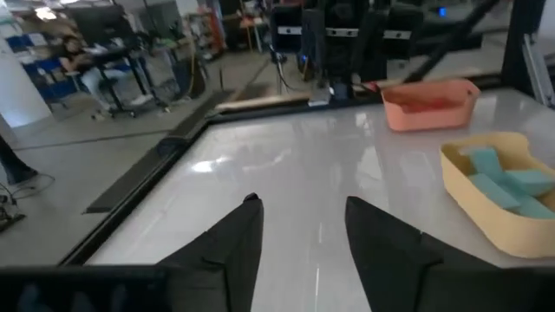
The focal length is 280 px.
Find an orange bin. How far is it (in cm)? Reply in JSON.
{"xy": [427, 105], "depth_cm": 55.9}
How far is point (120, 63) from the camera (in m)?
3.84
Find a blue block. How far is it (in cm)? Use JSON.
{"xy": [499, 196], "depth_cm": 29.5}
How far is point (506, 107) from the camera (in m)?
0.52
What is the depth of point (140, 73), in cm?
395.7
